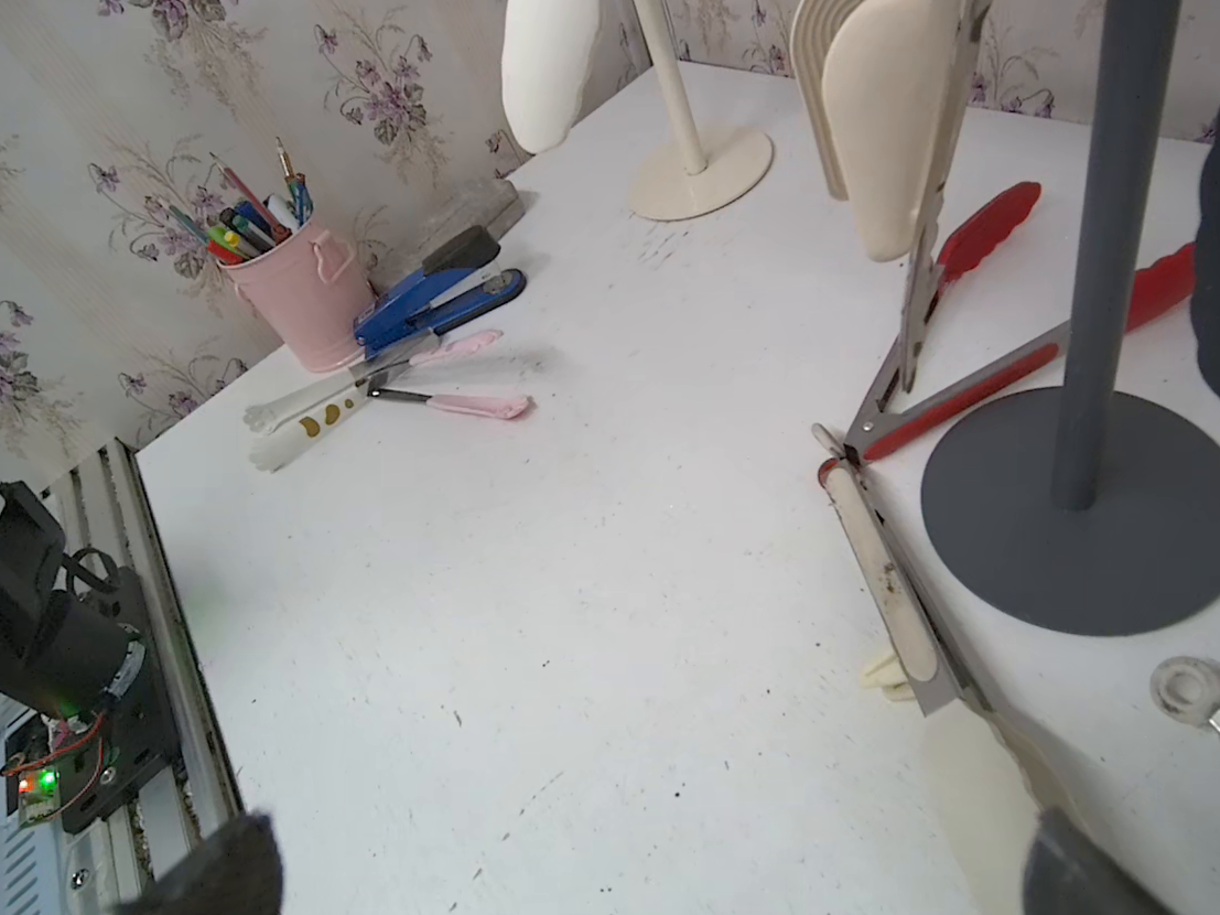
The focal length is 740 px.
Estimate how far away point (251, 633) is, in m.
0.500
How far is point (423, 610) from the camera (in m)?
0.462
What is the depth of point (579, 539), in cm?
45.8
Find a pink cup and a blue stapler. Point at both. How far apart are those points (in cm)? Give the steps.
Pink cup: at (309, 289), depth ≈ 63.3 cm
Blue stapler: at (403, 312), depth ≈ 64.8 cm
Gap in the image plane ≈ 7.8 cm
Depth gap = 64.8 - 63.3 = 1.5 cm
Straight-line distance = √(gap in the image plane² + depth gap²) = √(7.8² + 1.5²) = 7.9 cm
